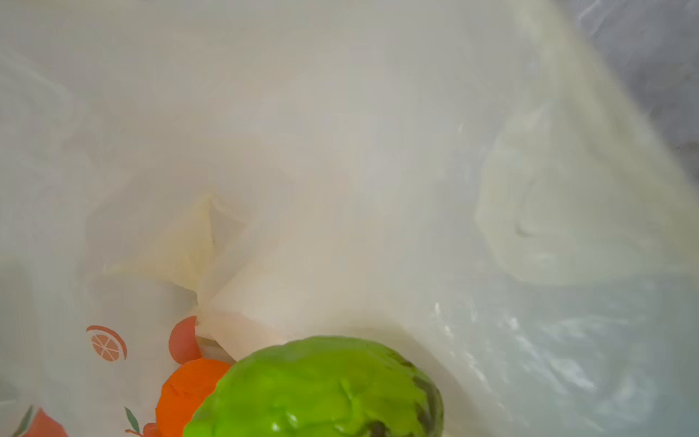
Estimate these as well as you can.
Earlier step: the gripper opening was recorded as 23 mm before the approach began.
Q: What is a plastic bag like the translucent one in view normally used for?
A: It is normally used for holding and carrying items such as groceries.
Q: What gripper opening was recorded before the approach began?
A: 23 mm
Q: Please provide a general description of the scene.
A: The view shows a pale, translucent plastic sheet or bag with printed fruit designs. A glossy green object with some dark markings sits at the bottom of the view, with a bright orange object partly visible beside it. The plastic is creased and fills most of the view.
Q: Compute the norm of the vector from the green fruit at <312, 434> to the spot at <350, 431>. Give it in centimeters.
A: 0.8 centimeters
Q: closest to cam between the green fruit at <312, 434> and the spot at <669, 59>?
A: The green fruit at <312, 434>
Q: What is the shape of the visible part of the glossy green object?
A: The visible part is rounded and somewhat oval, with a slightly bumpy surface.
